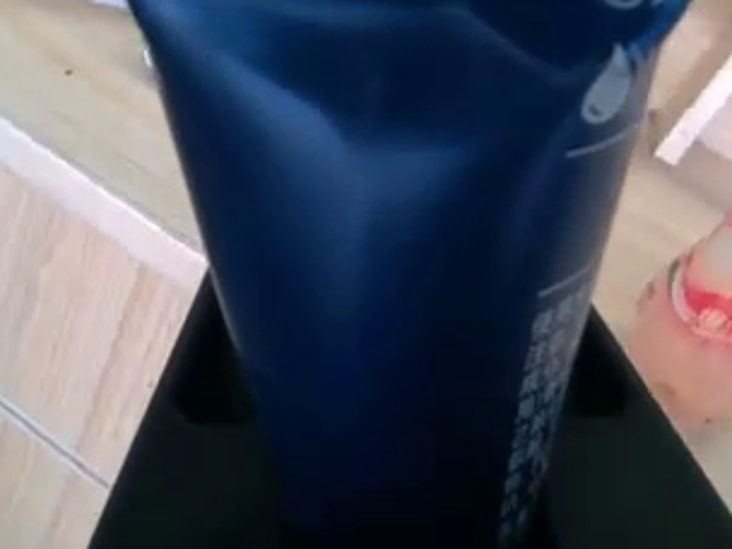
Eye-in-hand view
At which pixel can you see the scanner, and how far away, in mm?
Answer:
no scanner in this image
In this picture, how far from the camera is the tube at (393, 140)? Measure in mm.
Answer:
47
